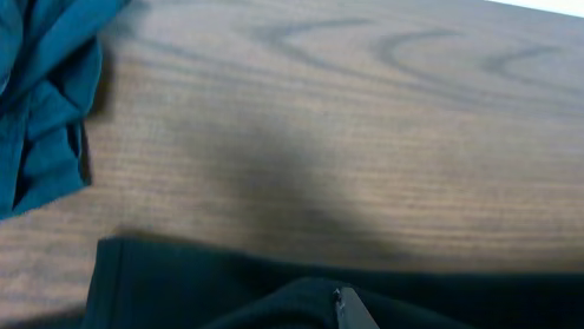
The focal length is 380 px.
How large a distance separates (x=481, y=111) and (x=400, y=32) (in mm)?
98

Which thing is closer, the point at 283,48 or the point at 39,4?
the point at 39,4

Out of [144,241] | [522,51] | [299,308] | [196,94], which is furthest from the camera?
[522,51]

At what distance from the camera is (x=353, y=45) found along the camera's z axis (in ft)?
1.005

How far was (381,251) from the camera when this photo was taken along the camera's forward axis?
0.701 ft

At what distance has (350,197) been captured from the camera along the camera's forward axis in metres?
0.230

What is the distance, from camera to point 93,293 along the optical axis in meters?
0.179

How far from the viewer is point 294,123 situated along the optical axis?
253 millimetres

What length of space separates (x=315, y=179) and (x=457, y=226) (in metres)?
0.093

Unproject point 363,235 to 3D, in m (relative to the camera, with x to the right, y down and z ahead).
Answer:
(0.042, 0.041, 0.217)

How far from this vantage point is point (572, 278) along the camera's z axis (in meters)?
0.224

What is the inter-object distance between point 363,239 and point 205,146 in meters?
0.107

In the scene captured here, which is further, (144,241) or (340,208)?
(340,208)

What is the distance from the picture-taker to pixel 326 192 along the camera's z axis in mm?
229

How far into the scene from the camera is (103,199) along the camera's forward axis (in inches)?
8.06

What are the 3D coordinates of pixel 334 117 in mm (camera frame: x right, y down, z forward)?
(29, -32, 262)

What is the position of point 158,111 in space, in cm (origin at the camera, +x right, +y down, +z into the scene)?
(-8.0, -3.2, 24.0)

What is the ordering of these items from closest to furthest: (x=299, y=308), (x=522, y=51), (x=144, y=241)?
(x=299, y=308)
(x=144, y=241)
(x=522, y=51)

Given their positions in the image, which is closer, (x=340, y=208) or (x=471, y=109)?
(x=340, y=208)

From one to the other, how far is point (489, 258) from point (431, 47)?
7.42 inches

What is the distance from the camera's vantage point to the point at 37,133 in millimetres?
191

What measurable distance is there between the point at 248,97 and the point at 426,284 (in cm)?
16.1

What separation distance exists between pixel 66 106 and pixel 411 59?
24.4cm
